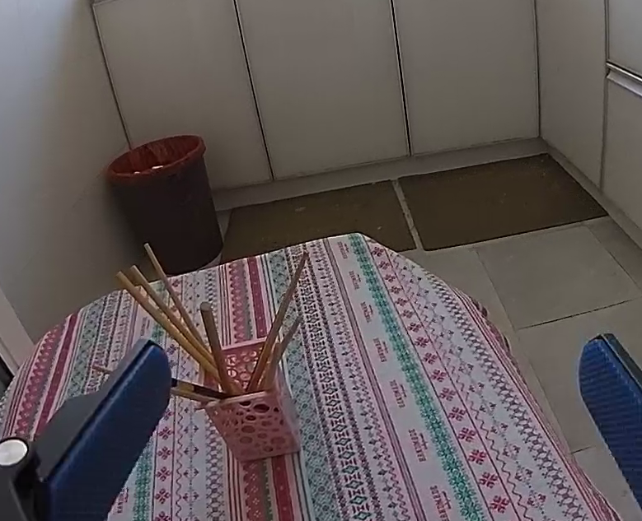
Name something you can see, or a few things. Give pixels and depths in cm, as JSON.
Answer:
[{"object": "holder", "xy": [252, 421], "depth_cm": 45.9}]

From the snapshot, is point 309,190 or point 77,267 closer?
point 77,267

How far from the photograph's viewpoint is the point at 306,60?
1268 millimetres

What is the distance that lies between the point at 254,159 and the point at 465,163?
2.051 feet

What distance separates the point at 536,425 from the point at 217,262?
100.6 cm

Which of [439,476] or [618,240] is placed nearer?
[439,476]

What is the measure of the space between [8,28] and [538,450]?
3.534ft

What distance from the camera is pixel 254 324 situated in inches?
26.27

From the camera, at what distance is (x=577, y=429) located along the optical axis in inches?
27.53

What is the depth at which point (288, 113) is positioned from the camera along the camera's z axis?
4.442ft

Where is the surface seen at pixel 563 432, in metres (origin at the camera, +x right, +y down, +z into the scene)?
(0.371, 0.282, 0.703)

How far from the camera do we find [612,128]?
95.0 centimetres

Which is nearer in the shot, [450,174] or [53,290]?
[53,290]

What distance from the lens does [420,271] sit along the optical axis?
0.703 metres

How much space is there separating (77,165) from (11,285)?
408 mm

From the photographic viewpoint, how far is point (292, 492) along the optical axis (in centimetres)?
45.2

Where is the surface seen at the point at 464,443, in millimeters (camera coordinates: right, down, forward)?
(134, 181, 457)

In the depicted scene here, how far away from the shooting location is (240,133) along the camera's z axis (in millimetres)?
1383
